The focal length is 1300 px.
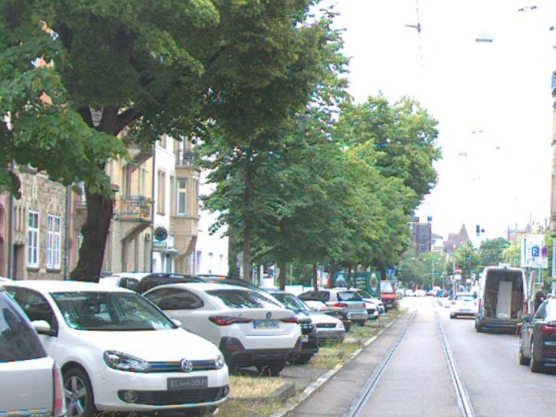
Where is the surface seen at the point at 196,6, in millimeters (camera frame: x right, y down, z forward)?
(-817, -1981, 13837)

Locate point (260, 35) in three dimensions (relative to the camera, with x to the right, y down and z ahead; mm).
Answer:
(-220, -2223, 17934)

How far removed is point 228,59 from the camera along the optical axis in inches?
813

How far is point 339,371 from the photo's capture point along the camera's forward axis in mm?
23538

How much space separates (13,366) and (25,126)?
4.80 meters

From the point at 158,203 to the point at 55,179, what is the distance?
62400 mm

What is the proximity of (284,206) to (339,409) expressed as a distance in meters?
13.5

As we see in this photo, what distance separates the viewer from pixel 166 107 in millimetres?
21670

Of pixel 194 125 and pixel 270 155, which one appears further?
pixel 270 155

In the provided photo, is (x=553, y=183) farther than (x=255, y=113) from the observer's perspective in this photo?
Yes

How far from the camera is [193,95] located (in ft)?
71.2

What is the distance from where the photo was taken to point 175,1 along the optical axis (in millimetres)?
12692

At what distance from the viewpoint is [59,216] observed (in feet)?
179

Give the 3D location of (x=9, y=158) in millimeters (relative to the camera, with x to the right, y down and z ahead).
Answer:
(-2412, -423, 12311)

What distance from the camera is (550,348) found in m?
24.8

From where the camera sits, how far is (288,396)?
665 inches

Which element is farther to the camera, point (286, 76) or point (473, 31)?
point (473, 31)

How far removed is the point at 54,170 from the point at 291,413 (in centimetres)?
466

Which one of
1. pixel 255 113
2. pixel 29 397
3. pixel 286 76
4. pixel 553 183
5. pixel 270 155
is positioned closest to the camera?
pixel 29 397

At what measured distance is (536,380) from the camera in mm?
22491

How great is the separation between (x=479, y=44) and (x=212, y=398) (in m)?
23.0

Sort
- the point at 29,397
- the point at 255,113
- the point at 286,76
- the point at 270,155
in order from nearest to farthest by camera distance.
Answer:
1. the point at 29,397
2. the point at 286,76
3. the point at 255,113
4. the point at 270,155

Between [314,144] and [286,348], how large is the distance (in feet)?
52.9
